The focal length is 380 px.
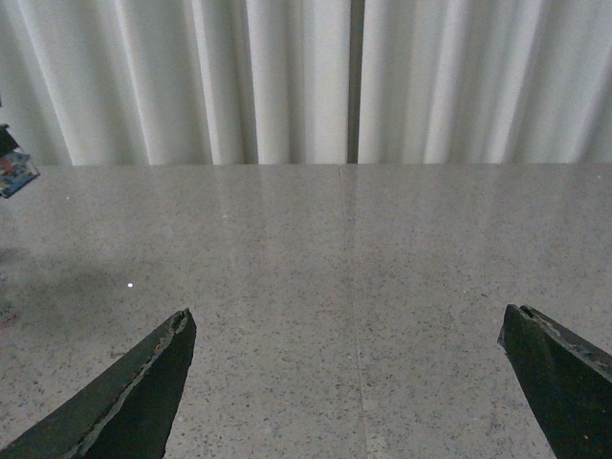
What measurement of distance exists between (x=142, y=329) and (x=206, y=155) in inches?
18.15

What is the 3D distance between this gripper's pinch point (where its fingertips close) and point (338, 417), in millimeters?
184

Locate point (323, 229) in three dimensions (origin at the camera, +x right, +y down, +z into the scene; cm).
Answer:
(2.1, -0.5, 46.7)

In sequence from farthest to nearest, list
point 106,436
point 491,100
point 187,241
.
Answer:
point 491,100, point 187,241, point 106,436

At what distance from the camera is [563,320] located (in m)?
0.330

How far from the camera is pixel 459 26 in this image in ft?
1.843

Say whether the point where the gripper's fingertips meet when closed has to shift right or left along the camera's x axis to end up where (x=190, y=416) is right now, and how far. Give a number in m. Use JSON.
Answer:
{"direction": "left", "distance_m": 0.086}

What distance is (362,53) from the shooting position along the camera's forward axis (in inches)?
23.19

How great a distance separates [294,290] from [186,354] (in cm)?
27.5

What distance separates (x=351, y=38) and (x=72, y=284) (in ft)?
1.698

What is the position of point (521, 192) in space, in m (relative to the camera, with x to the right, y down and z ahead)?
(0.316, -0.061, 0.556)

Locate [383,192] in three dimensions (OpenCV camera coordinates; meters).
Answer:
(0.114, -0.061, 0.560)

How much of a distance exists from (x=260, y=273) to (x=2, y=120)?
1.913 feet

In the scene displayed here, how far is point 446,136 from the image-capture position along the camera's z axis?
65.0 cm

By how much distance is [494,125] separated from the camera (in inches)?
25.61

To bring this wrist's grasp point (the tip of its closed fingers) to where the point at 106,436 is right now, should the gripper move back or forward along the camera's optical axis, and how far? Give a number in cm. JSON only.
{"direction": "back", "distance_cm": 3.7}

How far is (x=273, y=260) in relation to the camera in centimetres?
41.3

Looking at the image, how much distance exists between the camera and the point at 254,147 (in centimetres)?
70.0

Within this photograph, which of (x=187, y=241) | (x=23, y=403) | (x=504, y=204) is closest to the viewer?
(x=23, y=403)

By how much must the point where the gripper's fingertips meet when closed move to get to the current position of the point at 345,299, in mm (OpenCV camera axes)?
(29, 39, 255)

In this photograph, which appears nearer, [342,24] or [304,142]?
[342,24]

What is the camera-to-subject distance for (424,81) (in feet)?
2.024

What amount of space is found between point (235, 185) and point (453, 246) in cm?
32.7

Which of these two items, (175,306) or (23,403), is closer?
(23,403)

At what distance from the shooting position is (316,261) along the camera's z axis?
41.0 cm

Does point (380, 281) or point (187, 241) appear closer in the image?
point (380, 281)

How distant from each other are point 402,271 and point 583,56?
0.501 meters
